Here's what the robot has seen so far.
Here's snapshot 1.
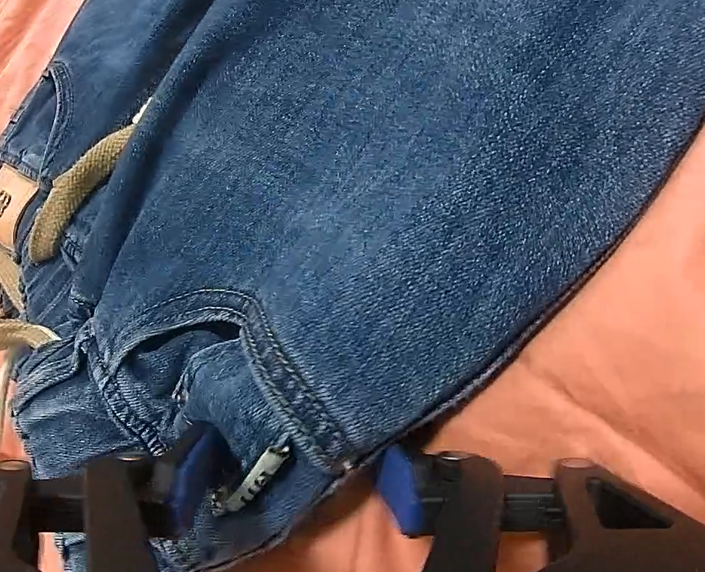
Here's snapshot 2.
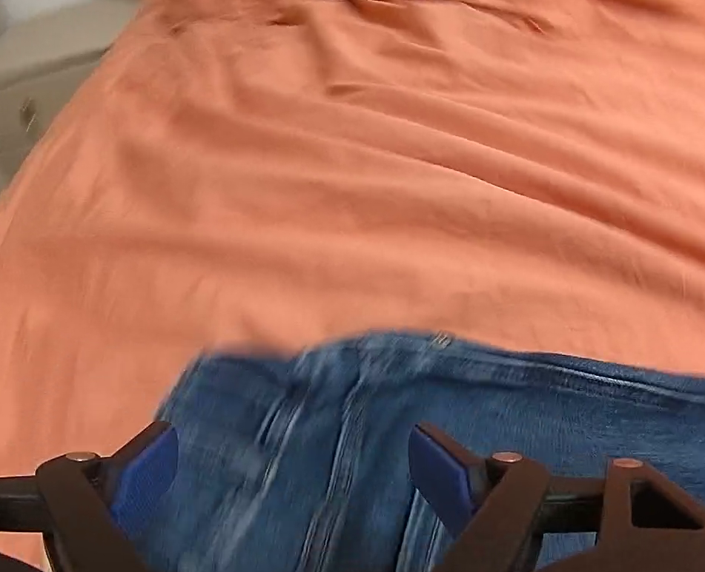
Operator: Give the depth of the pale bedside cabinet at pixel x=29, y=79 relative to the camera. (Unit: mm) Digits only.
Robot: 853
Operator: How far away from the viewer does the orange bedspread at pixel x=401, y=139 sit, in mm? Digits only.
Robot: 393
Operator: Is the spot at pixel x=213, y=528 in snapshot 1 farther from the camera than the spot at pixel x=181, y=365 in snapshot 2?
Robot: No.
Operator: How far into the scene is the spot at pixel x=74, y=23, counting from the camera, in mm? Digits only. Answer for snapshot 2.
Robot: 959
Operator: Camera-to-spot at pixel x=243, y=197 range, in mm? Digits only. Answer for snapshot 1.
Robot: 171
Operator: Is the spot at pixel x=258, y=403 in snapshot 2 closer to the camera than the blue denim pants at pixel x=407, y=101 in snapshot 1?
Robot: No.
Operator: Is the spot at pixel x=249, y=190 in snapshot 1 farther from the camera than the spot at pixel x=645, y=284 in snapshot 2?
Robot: No.
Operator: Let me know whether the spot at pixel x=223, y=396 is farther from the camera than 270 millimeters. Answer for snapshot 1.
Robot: No.
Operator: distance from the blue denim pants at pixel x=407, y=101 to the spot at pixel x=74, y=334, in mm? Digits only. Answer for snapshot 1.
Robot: 154
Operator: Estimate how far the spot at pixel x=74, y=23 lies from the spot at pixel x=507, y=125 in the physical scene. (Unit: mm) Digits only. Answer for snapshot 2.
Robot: 984
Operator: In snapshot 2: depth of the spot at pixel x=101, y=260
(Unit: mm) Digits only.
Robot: 352
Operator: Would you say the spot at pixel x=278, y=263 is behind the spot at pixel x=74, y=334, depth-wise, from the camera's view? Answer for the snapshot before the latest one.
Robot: No.
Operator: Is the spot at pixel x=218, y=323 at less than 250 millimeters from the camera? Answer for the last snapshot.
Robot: No.
